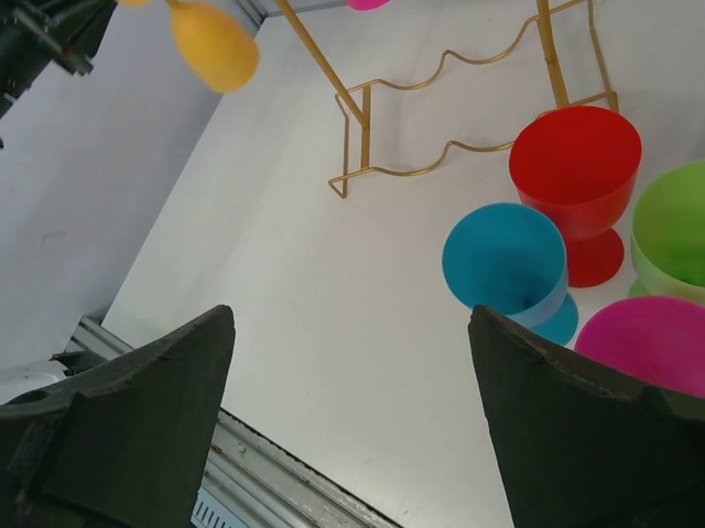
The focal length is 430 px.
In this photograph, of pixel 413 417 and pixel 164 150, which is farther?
pixel 164 150

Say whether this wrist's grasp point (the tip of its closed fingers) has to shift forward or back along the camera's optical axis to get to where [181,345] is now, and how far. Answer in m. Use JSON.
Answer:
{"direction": "back", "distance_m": 0.046}

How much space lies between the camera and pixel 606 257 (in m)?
0.412

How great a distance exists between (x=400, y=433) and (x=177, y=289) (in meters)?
0.447

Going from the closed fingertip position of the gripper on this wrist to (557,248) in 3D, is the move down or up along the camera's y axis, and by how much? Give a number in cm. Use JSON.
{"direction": "up", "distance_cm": 2.7}

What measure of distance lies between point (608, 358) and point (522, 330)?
6.88 inches

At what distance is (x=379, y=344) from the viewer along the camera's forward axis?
0.495 meters

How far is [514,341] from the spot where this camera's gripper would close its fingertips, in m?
0.059

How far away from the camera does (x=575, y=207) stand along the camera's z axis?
281mm

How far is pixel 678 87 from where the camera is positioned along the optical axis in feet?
1.450

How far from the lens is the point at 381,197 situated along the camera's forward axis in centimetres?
57.4

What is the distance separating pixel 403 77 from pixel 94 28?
1.306 feet

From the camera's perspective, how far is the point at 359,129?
2.107ft

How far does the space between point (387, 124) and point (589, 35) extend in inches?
10.63

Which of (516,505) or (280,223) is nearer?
(516,505)

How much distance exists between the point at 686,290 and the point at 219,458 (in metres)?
0.521

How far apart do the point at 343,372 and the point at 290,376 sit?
0.248 feet

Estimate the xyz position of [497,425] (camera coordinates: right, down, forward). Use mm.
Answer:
(40, 46, 121)

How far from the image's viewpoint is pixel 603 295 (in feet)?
1.326

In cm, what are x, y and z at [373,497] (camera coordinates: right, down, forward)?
(1.8, 23.8, 43.4)

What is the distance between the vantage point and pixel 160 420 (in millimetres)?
91

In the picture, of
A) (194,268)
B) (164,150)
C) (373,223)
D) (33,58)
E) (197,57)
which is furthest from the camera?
(164,150)

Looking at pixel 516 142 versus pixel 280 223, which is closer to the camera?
pixel 516 142

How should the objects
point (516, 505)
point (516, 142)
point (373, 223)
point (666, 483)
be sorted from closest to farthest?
1. point (666, 483)
2. point (516, 505)
3. point (516, 142)
4. point (373, 223)

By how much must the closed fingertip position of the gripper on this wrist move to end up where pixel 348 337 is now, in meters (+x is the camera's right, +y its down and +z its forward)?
(-0.007, 0.071, 0.368)

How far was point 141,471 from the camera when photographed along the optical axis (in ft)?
0.274

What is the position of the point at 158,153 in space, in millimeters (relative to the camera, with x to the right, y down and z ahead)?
(-394, -220, 851)
